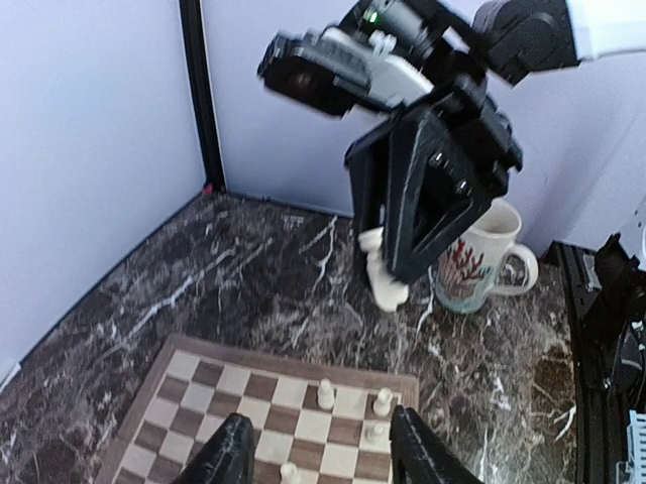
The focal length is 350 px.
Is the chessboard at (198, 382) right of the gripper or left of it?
left

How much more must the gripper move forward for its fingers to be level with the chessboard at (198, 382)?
18 cm

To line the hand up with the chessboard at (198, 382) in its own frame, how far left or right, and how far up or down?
13 cm to the left, then 18 cm down

